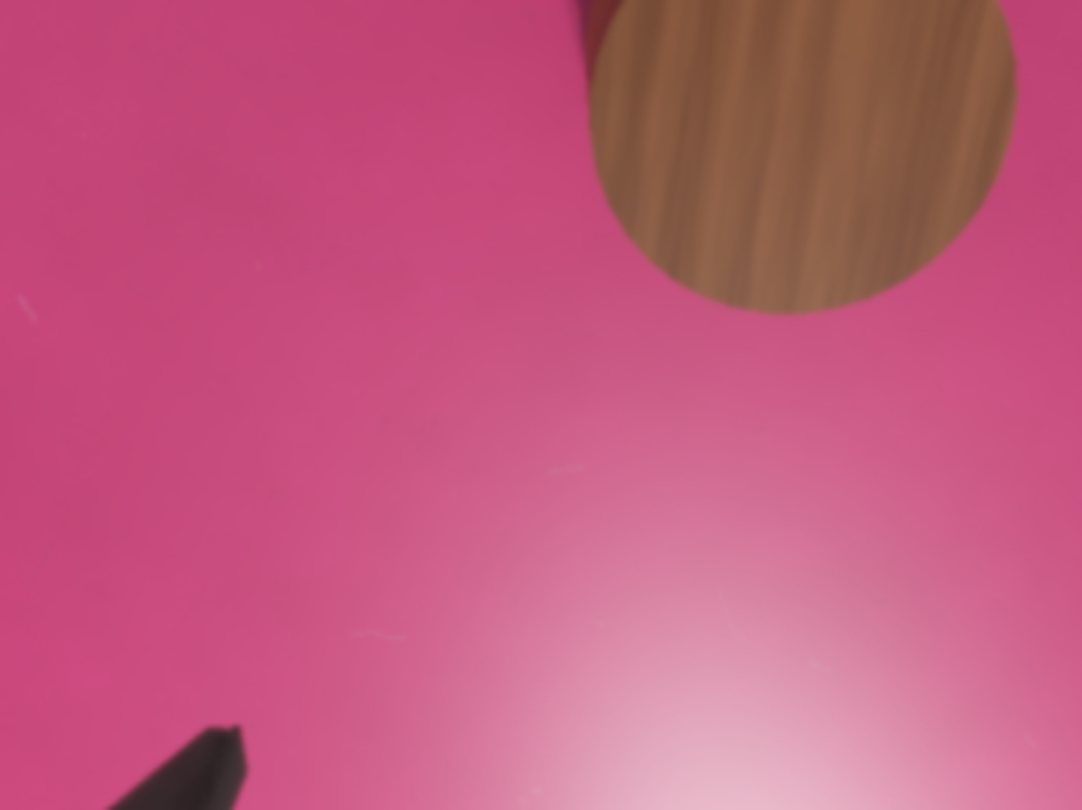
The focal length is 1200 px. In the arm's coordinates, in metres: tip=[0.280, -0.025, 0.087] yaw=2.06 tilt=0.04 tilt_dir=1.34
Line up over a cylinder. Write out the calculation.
Cylinder: pixel (793, 92)
Spot straight below the gripper: (653, 302)
Error right in the image ≈ 0.016 m
Error up in the image ≈ 0.047 m
Image right, in the arm's axes = (cos(yaw), sin(yaw)) = (cos(2.06), sin(2.06)) = (-0.470, 0.883)
Image up, in the arm's axes = (-sin(yaw), cos(yaw)) = (-0.883, -0.470)
Move = error right × image right + error up × image up = 0.016 × (-0.470, 0.883) + 0.047 × (-0.883, -0.470) = (-0.049, -0.008) m
Goal = tip + move = (0.280, -0.025) + (-0.049, -0.008) = (0.231, -0.033) m
Length of the move = √((-0.049)² + (-0.008)²) = 0.050 m
Lined up already (within 0.02 m)? 0.050 ≥ 0.02, so no
